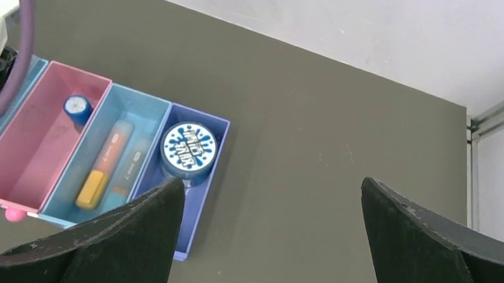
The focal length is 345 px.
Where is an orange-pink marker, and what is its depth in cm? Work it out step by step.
Location: (106, 163)
Opposite edges: (83, 209), (126, 123)
Apparent span = √((126 − 83)² + (209 − 123)²) = 96 px
Actual span ≈ 11.9 cm
Depth = focal length × actual span / apparent span = 345 × 11.9 / 96 = 42.8 cm
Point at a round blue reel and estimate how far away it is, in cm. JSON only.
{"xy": [185, 149], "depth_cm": 39.9}
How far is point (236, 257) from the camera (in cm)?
43.3
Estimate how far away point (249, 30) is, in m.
0.570
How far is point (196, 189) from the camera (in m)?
0.451
